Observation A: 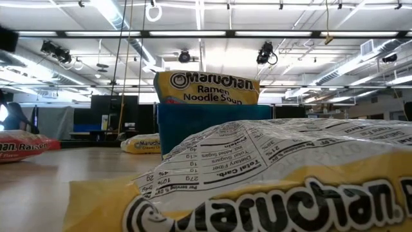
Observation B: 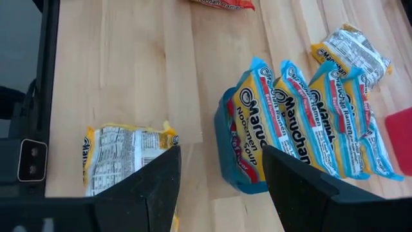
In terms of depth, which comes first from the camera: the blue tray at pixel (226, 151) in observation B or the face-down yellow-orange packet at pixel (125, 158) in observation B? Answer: face-down yellow-orange packet
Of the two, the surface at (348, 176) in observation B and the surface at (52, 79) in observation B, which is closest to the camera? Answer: surface at (348, 176) in observation B
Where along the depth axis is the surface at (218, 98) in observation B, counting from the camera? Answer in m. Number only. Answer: 0.314
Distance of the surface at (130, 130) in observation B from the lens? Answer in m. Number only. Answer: 0.239
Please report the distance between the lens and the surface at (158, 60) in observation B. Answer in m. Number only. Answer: 0.310
